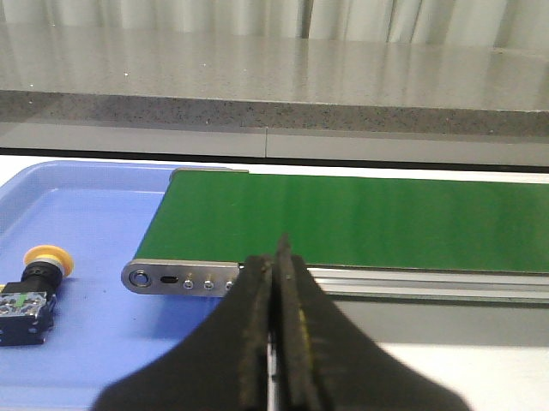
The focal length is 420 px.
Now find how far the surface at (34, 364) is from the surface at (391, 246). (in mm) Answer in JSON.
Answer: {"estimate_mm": 275}
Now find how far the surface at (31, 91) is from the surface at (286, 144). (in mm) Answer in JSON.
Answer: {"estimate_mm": 349}
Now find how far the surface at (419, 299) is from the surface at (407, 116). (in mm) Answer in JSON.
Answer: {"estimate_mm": 313}
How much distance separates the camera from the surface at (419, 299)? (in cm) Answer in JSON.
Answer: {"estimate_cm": 35.3}
